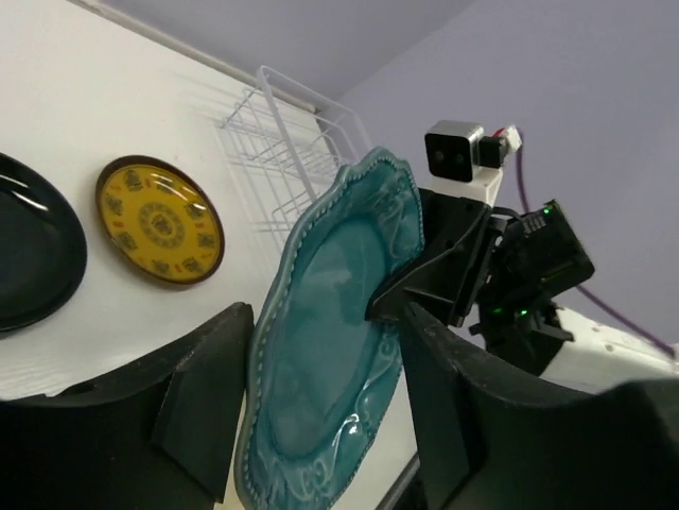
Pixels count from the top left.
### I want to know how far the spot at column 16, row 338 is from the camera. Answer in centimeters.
~29.2 cm

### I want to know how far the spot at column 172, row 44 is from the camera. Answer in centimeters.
~61.9 cm

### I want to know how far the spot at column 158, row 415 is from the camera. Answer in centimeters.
~7.2 cm

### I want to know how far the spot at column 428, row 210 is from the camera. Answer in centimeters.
~32.0 cm

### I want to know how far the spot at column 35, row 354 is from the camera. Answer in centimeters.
~29.8 cm

